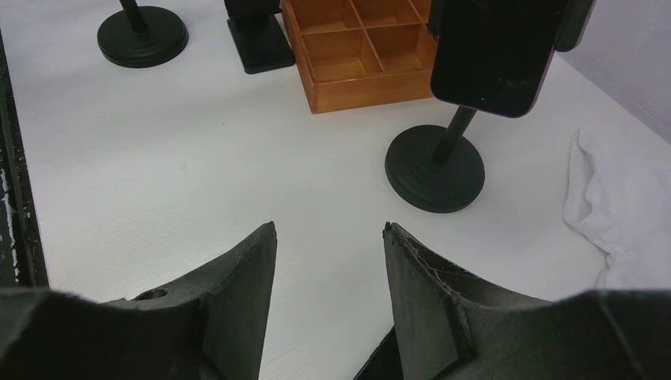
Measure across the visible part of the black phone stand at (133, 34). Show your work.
Physical span ≈ 11.2 cm
Edge pixels: (100, 25), (182, 48)
Apparent span = √((182 − 100)² + (48 − 25)²) = 85 px
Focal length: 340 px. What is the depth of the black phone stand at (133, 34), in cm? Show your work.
Distance = focal length × physical span / apparent span = 340 × 11.2 / 85 = 44.8 cm
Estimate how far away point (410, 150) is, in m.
0.385
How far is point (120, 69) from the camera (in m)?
0.437
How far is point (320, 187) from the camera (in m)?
0.371
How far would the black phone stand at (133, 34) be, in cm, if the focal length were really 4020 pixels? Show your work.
Distance = focal length × physical span / apparent span = 4020 × 11.2 / 85 = 529.7 cm
